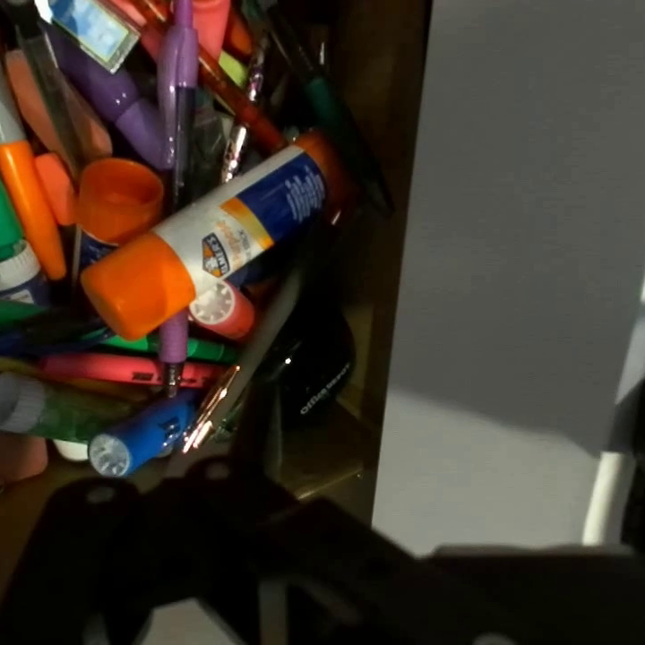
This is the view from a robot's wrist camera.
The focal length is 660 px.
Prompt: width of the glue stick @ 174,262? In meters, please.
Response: 0.026 m

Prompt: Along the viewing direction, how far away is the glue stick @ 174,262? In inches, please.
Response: 8.1 in

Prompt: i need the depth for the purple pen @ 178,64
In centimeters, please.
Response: 21.6 cm

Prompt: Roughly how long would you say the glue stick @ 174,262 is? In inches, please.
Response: 3.9 in

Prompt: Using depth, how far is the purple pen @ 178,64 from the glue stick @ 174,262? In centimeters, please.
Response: 6.7 cm

